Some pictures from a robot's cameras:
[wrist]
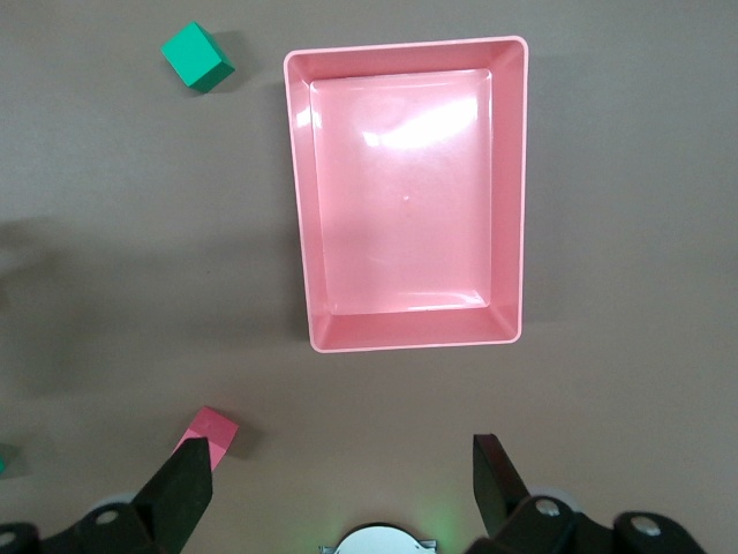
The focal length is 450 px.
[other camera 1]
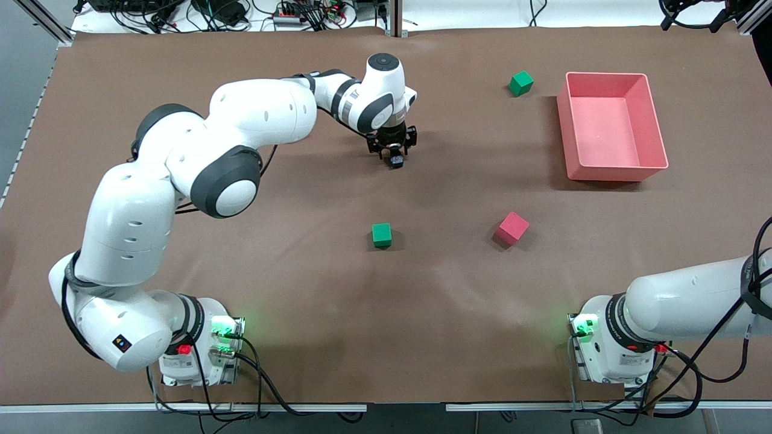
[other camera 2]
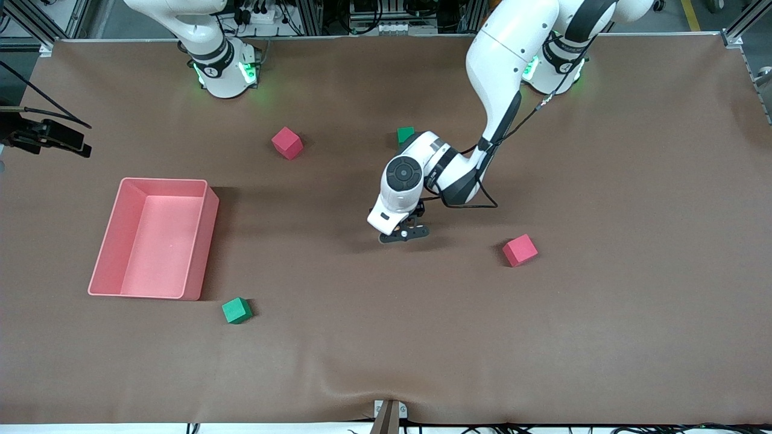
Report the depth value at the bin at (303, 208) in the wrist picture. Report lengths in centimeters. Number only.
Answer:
49.1
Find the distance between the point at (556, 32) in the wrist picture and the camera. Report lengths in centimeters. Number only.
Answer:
51.2
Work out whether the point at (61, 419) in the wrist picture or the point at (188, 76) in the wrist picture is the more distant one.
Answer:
point at (61, 419) in the wrist picture
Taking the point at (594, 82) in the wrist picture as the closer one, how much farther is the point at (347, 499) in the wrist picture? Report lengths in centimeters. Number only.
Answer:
16.1
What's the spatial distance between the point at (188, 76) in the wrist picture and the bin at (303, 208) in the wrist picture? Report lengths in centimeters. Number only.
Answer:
19.2
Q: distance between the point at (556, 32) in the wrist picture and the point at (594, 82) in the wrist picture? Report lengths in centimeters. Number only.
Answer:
7.4
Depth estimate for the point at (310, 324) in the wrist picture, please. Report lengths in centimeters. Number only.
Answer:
51.0
